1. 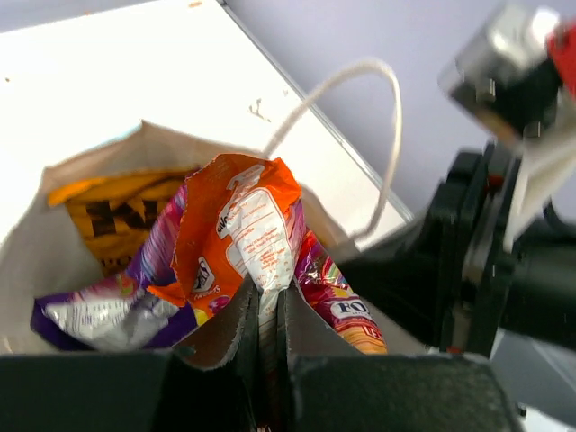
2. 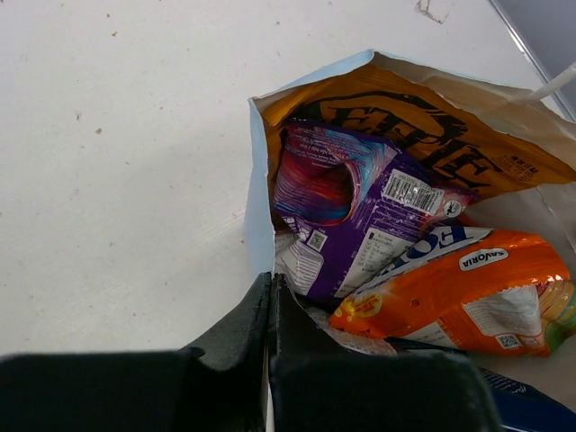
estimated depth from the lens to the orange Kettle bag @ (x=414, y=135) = 20.4 centimetres.
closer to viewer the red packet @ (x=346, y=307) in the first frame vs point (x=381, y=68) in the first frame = The red packet @ (x=346, y=307) in the first frame.
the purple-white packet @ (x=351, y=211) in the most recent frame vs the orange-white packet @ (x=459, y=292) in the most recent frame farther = The purple-white packet.
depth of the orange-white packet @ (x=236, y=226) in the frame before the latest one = 12.6 centimetres.
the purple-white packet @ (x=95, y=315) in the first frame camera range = 20.1 centimetres.
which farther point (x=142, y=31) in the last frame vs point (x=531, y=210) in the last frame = Point (x=142, y=31) in the last frame.
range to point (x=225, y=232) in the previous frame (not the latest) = 13.7 centimetres.
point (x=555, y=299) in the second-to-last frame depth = 13.7 centimetres.
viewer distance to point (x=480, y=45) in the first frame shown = 10.7 centimetres.
